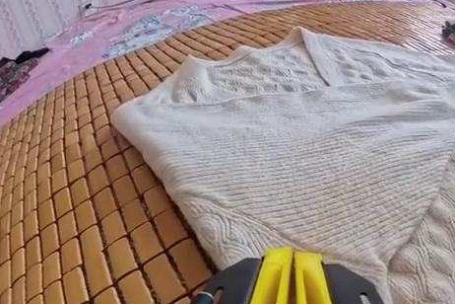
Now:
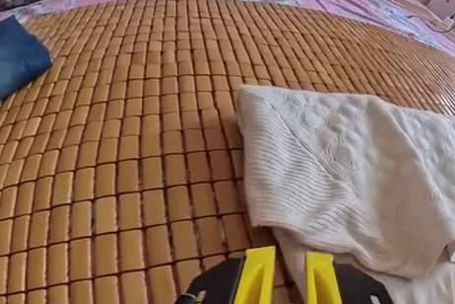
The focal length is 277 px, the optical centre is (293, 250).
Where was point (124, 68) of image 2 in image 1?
[46, 182]
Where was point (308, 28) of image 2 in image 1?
[234, 37]
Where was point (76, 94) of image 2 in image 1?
[8, 237]
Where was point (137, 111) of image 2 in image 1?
[72, 230]
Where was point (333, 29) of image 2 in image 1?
[260, 26]
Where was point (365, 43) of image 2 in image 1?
[302, 25]
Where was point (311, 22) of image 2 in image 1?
[234, 30]
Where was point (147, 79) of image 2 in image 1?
[72, 183]
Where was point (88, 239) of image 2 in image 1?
out of view
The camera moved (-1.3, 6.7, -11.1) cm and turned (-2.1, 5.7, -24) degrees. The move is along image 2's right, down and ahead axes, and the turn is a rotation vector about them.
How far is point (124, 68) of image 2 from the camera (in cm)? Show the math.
Same point in image 1: (46, 182)
Lens distortion: too large to triangulate
Depth by eye ≈ 36.3 cm
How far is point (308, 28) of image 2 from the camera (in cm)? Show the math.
Same point in image 1: (234, 37)
Lens distortion: too large to triangulate
Depth by eye ≈ 61.0 cm
